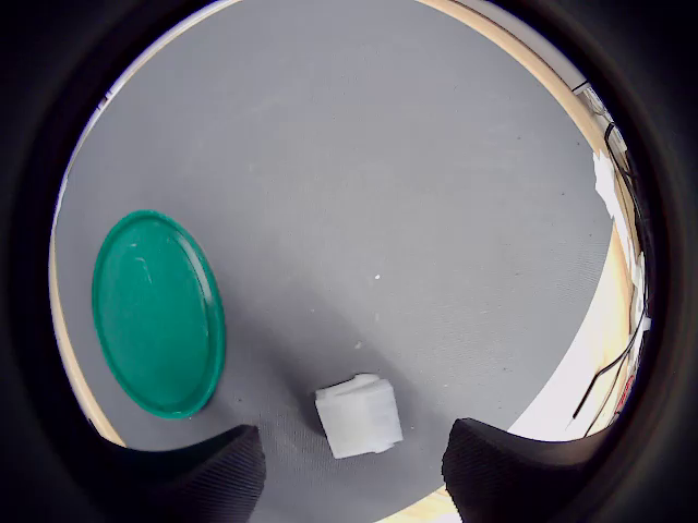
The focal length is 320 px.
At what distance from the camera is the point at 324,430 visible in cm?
9.3

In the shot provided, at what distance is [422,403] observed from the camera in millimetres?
96

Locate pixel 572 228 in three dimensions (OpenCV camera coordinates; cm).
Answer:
(10.8, -2.1, 10.7)

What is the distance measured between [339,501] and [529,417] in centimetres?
9.6

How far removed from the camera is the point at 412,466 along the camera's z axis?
95 millimetres

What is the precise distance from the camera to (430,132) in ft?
0.339

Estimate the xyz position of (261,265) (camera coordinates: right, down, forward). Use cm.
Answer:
(-2.9, -0.2, 9.6)

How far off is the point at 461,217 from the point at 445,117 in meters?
0.044

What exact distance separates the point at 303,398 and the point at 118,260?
0.096 m

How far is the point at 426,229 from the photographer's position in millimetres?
100

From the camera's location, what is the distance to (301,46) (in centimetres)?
10.3

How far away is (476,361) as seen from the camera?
0.324 ft

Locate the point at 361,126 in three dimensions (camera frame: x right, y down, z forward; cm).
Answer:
(0.3, -5.2, 10.2)

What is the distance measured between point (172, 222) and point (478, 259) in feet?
0.356

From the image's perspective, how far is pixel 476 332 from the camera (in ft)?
0.326

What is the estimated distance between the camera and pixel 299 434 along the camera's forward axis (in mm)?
93

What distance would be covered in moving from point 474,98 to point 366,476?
0.171 metres

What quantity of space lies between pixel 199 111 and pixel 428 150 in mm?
100
